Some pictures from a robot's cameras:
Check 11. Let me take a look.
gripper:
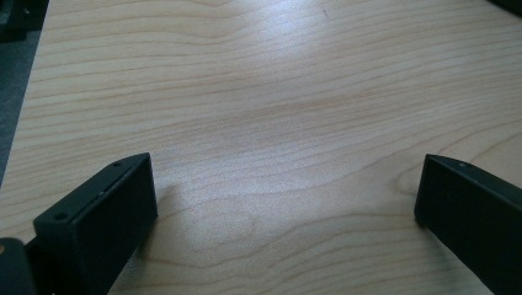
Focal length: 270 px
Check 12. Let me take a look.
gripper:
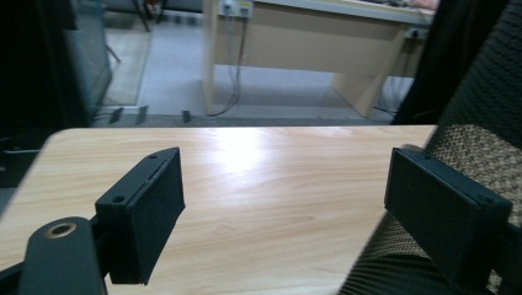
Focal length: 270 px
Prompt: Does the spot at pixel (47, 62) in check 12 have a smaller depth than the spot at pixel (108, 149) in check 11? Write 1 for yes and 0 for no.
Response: 0

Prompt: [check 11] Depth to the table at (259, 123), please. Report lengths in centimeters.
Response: 11.5cm

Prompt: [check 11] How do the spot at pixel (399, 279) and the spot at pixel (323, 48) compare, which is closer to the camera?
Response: the spot at pixel (399, 279)

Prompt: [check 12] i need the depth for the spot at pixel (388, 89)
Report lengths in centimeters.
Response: 206.8cm

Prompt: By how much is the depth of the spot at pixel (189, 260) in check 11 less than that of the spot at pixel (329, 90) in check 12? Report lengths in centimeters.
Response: 224.1cm

